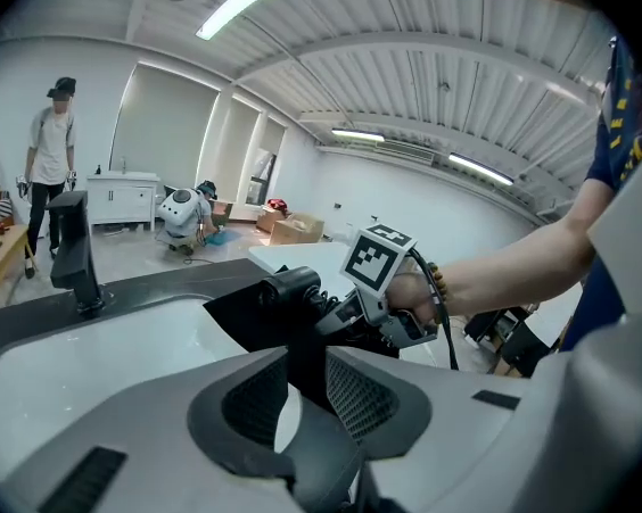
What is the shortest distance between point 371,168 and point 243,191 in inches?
131.10

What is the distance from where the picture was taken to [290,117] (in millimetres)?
3423

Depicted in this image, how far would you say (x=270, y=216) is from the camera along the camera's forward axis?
141.65 inches

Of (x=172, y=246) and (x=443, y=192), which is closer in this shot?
(x=172, y=246)

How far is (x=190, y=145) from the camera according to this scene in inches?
88.51

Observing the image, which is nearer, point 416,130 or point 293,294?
point 293,294

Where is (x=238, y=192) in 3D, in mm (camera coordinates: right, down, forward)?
(-1869, -1486, 3560)

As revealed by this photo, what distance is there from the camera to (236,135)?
2888 millimetres

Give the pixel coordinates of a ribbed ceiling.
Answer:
(434, 81)

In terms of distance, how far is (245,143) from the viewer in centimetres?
315.6

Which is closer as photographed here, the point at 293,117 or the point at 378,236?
the point at 378,236

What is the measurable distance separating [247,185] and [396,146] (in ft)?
11.518

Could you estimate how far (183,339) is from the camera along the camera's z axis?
212 mm

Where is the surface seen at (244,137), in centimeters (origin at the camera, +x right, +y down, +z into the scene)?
(-158.8, -258.4, 304.9)

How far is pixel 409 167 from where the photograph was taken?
3745 millimetres

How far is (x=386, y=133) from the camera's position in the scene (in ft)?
10.834

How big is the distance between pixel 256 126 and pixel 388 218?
12.565ft

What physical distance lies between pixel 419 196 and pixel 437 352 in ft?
11.559
